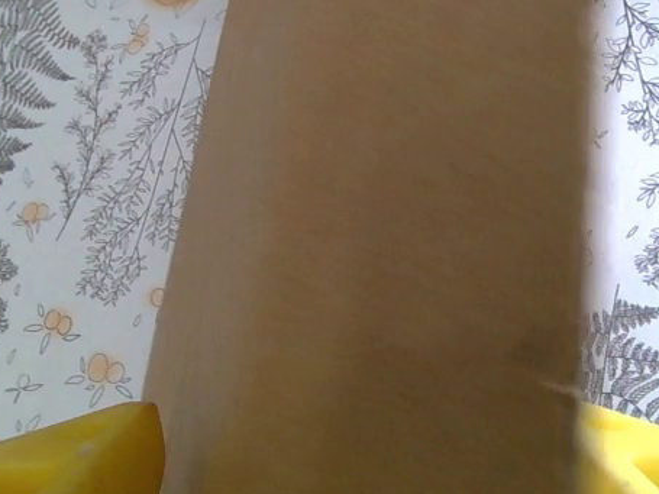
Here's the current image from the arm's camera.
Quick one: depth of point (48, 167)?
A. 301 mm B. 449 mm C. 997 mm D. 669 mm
A.
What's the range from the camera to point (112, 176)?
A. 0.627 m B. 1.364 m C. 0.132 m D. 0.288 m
D.
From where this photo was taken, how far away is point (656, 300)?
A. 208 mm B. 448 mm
A.
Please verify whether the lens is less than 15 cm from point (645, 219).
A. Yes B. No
B.
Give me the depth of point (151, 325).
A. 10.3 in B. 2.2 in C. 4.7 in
A.
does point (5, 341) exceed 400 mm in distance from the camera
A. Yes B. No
B.
